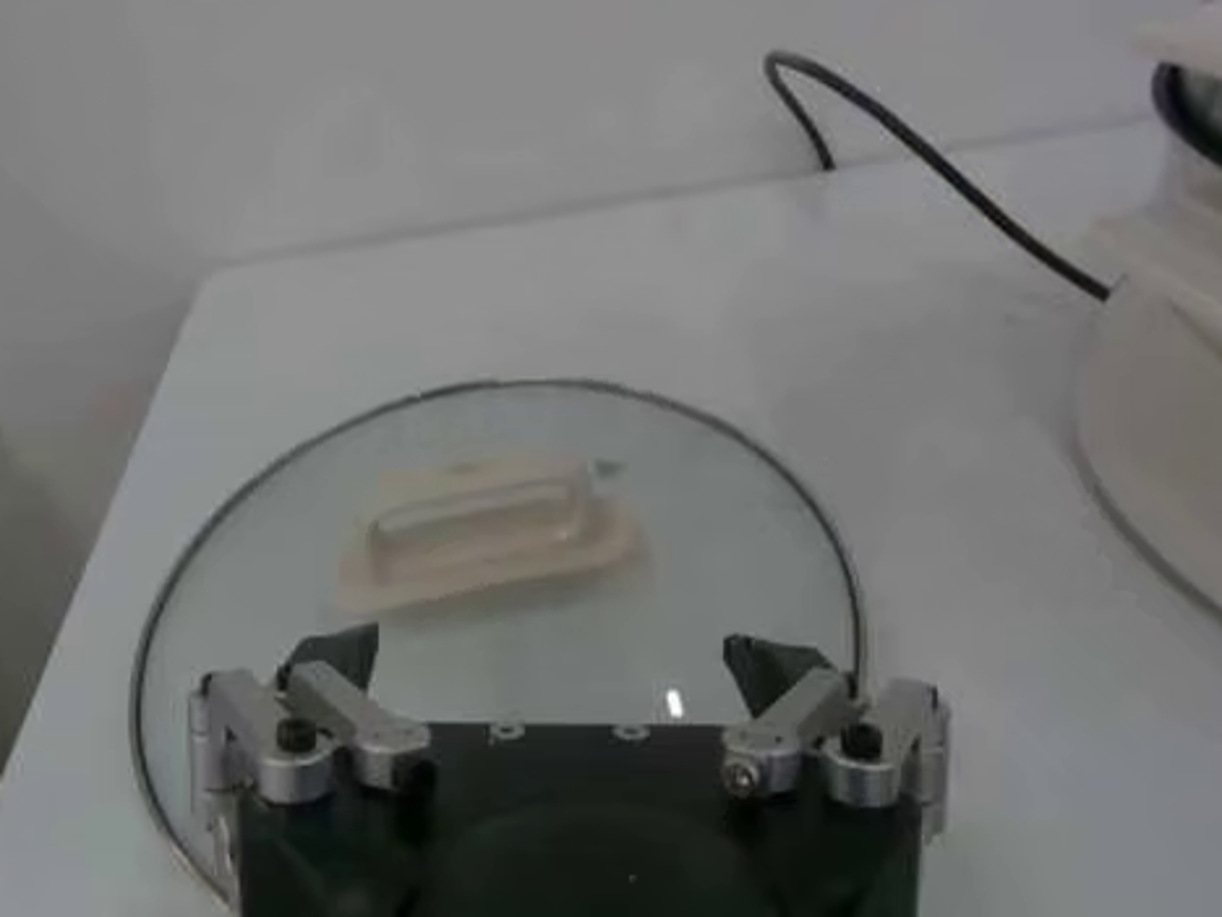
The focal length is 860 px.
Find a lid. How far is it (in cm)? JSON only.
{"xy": [536, 641], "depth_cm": 32.1}
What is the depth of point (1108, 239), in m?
0.263
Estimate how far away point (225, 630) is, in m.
0.345
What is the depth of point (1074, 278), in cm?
43.6
